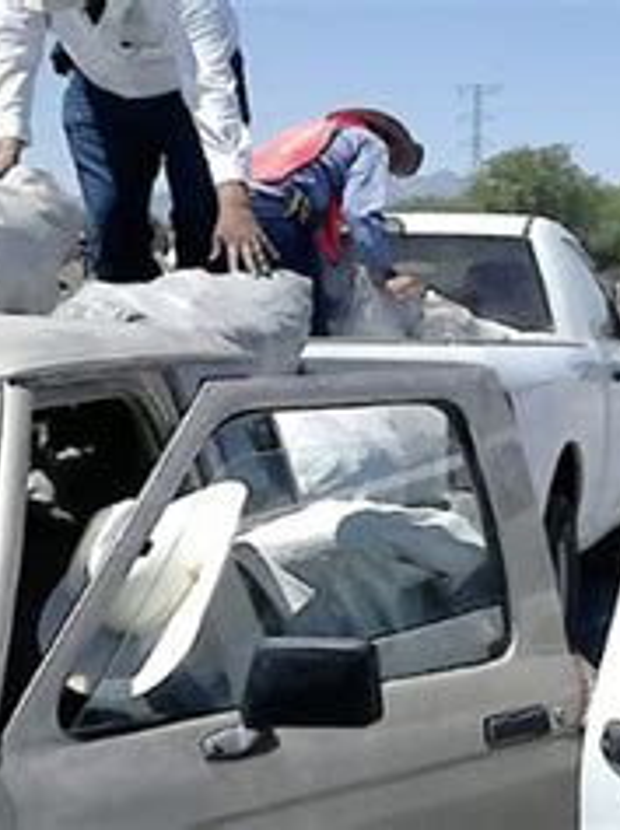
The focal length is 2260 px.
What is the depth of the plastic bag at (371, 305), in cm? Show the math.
Endpoints: (321, 300), (423, 300)
Physical span ≈ 34.9 cm
Span in pixels = 423 - 321 = 102 px
Distance from the camera = focal length · physical span / span in pixels = 2260 · 34.9 / 102 = 773.3 cm
